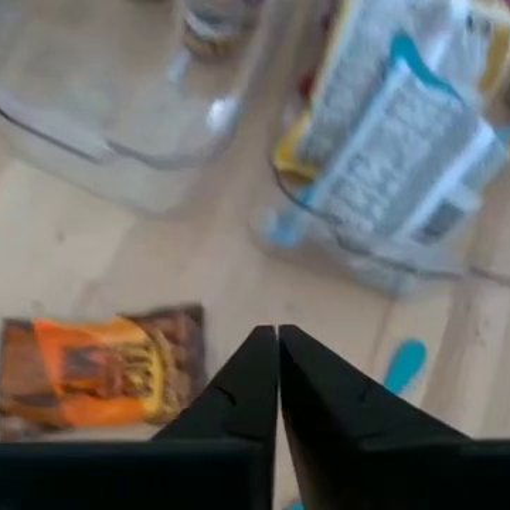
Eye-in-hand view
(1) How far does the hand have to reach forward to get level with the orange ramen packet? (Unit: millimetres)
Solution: 130
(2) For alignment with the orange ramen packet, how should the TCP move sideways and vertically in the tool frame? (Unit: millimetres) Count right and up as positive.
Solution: -92, -98
